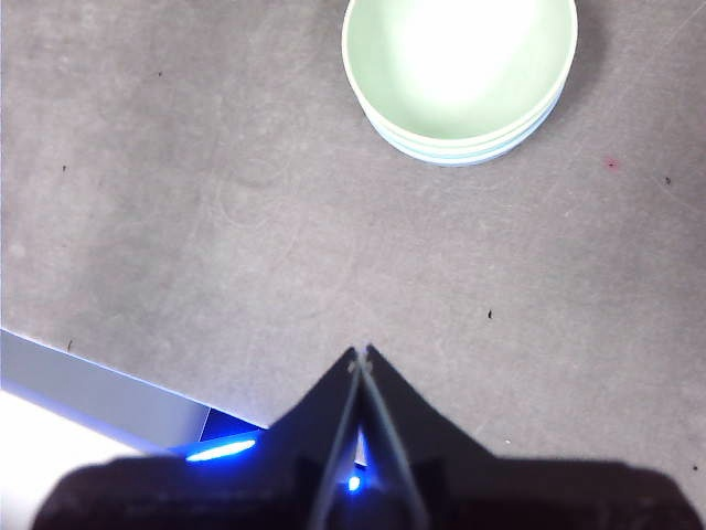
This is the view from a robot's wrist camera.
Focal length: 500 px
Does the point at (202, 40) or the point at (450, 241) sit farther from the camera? the point at (202, 40)
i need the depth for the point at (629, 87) around 35.2 centimeters
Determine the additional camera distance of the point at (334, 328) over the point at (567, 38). around 8.1 centimeters
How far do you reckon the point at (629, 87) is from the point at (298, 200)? around 25.4 centimeters
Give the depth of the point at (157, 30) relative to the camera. around 44.5 centimeters
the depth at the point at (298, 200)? around 39.8 centimeters
